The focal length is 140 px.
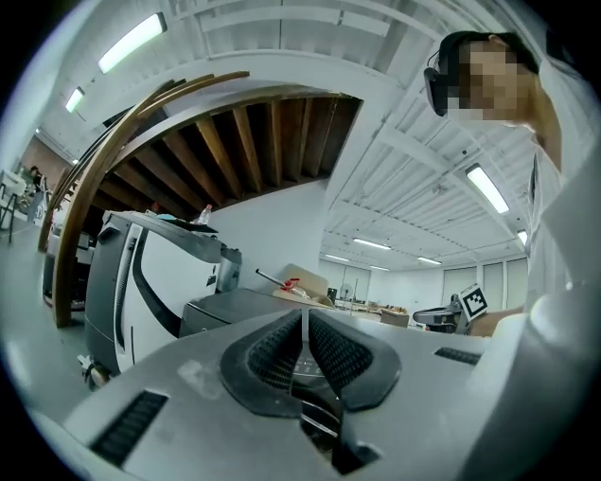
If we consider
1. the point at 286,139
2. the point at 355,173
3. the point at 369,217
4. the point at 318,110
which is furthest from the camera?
the point at 369,217

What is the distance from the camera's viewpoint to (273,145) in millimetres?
1173

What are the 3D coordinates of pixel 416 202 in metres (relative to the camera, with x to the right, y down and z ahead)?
(1.988, -0.657, 1.999)

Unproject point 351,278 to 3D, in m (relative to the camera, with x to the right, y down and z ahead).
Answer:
(1.991, 1.502, 5.297)

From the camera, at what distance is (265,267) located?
5.620 feet

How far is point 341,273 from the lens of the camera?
5.520m

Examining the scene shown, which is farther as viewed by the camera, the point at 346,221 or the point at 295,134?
the point at 346,221

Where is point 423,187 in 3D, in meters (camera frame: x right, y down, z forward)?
(1.828, -0.783, 1.661)

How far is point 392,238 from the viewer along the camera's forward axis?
11.470 feet

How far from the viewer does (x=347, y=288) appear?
203.74 inches

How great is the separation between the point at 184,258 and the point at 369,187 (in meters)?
2.413

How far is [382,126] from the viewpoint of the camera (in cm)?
92.4

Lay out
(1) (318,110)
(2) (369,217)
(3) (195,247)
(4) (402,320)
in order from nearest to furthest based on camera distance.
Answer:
(3) (195,247), (1) (318,110), (2) (369,217), (4) (402,320)

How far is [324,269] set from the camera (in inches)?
216.17

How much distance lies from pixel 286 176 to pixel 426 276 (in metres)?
5.861

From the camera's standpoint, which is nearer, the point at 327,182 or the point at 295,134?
the point at 295,134

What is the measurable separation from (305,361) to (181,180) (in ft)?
5.535

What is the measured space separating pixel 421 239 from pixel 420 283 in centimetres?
254.2

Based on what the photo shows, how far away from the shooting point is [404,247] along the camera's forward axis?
12.217 ft

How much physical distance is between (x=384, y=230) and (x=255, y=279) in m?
3.178

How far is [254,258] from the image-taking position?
1.707 meters

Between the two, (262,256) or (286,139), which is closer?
(286,139)

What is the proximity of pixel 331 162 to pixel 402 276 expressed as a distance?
17.700 feet
